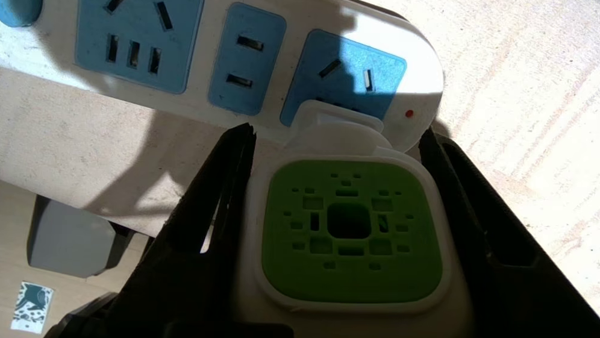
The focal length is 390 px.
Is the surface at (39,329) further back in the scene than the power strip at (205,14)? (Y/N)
Y.
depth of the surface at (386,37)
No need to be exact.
14cm.
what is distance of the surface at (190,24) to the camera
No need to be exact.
13cm.
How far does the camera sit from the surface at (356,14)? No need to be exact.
13cm.
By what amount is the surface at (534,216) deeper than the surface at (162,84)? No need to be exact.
3cm.
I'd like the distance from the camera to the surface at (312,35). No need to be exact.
14cm.
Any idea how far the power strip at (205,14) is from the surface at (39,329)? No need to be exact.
168cm.
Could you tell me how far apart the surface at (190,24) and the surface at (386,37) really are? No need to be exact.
7cm.
